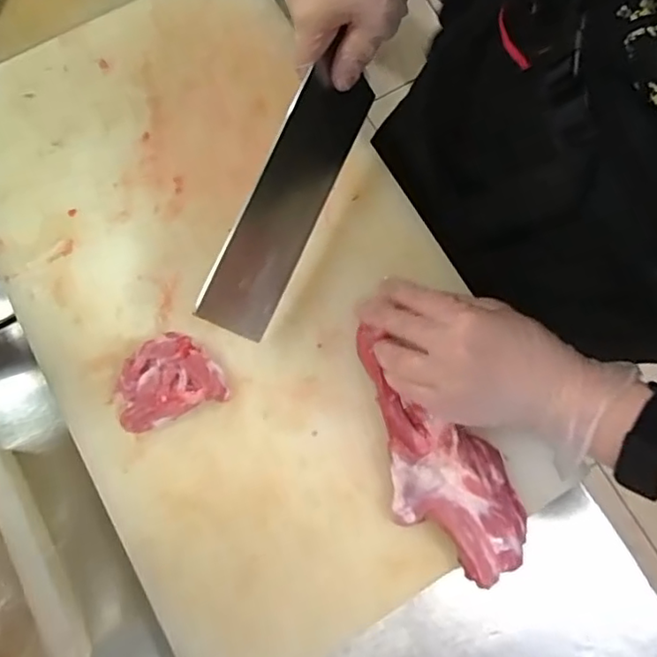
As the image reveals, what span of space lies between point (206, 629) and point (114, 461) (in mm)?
121

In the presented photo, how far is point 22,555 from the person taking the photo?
1.234 ft

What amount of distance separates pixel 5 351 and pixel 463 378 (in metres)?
0.346

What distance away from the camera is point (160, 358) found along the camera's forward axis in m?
0.407

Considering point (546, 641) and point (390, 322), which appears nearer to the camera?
point (390, 322)

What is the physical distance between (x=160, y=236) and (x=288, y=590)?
0.258 m

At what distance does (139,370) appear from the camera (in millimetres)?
407

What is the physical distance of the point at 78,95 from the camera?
43.7cm

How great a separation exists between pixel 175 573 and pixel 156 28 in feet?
1.345

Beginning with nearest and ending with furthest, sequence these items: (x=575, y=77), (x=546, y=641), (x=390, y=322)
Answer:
(x=575, y=77) → (x=390, y=322) → (x=546, y=641)

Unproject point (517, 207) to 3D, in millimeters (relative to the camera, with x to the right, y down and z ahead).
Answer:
(125, -83, 399)

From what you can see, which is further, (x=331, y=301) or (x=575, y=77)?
(x=331, y=301)

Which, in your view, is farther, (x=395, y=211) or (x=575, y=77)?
(x=395, y=211)

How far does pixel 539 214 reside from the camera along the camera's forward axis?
38.5cm

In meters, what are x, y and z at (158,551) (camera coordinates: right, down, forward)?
(-0.115, 0.144, 0.414)

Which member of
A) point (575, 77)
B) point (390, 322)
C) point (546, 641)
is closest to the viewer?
point (575, 77)

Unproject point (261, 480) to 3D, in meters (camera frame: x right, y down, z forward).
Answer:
(-0.048, 0.101, 0.428)

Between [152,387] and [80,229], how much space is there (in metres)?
0.134

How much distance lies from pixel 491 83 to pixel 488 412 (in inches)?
8.61

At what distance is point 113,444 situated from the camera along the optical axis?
42.0 centimetres

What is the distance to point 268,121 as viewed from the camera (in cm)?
45.5

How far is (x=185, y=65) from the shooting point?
17.79 inches

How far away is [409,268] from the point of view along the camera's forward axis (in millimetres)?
446
